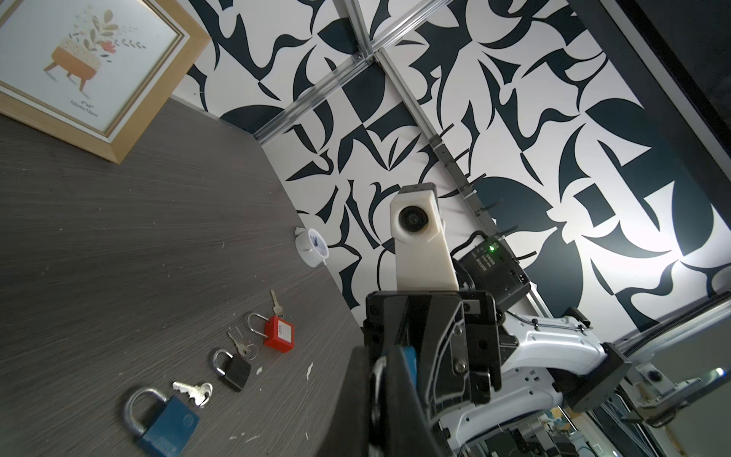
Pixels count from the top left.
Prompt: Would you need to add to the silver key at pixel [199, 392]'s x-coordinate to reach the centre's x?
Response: yes

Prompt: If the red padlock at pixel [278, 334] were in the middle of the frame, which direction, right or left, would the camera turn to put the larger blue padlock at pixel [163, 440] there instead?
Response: left

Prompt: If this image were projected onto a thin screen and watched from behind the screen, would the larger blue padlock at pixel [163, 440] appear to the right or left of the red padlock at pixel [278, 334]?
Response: right

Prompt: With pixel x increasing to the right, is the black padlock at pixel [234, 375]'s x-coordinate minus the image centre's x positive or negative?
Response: negative

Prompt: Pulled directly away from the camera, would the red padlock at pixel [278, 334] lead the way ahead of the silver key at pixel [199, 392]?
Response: yes

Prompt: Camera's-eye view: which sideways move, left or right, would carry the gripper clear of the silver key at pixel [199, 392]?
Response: right

